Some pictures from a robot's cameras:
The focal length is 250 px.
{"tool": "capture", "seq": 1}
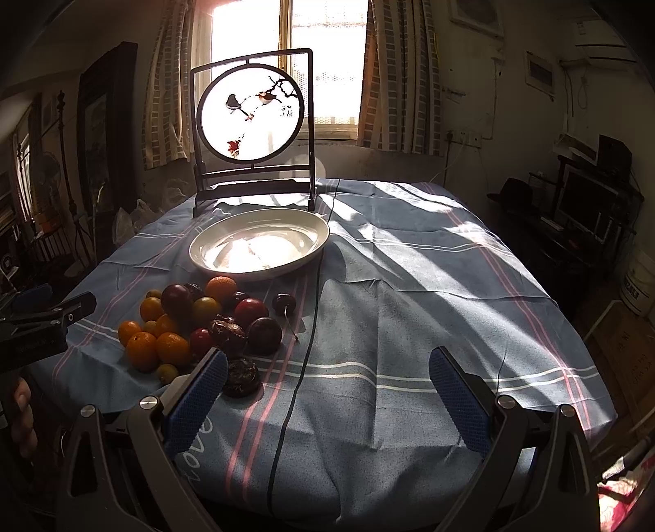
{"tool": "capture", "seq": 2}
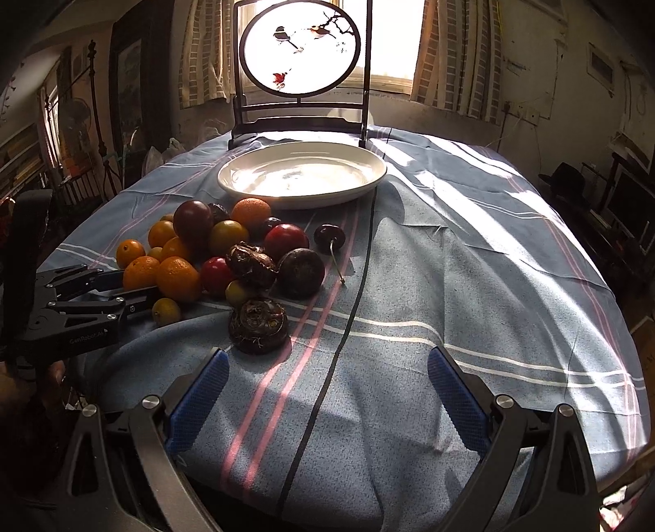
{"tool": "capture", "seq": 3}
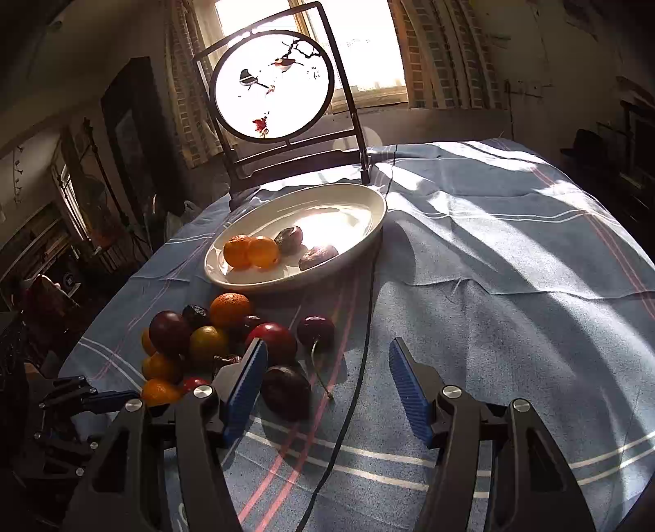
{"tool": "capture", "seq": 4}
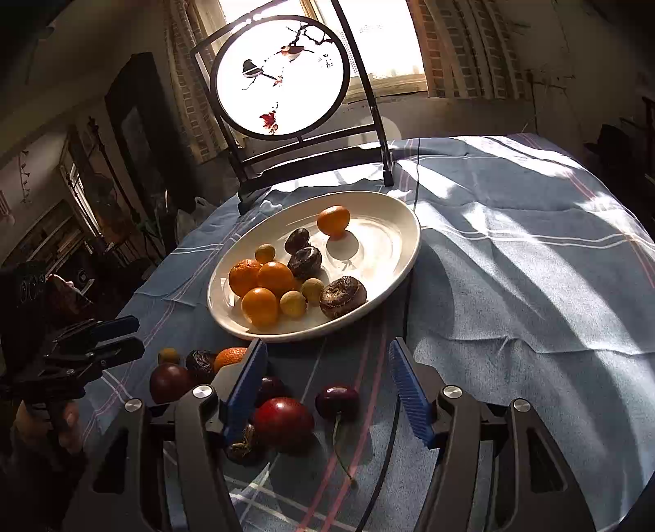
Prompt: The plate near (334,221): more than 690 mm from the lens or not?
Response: No

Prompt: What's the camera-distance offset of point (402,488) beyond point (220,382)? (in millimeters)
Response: 21 mm

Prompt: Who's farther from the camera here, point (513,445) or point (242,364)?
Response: Point (242,364)

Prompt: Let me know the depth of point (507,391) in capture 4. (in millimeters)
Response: 125 mm

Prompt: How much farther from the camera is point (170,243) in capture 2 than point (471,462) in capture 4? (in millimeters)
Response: 165 mm

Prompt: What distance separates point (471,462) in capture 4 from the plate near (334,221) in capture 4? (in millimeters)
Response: 287 mm

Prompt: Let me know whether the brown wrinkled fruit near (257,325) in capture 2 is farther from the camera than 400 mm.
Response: No

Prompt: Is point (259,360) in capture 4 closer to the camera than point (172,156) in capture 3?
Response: Yes

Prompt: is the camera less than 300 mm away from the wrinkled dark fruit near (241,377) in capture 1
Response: Yes

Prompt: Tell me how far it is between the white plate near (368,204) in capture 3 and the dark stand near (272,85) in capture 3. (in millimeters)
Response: 405 mm

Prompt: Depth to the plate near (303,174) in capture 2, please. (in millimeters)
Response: 383 mm

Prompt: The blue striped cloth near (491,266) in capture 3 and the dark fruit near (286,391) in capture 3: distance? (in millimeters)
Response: 217 mm

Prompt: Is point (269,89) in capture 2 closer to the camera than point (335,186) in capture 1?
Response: Yes

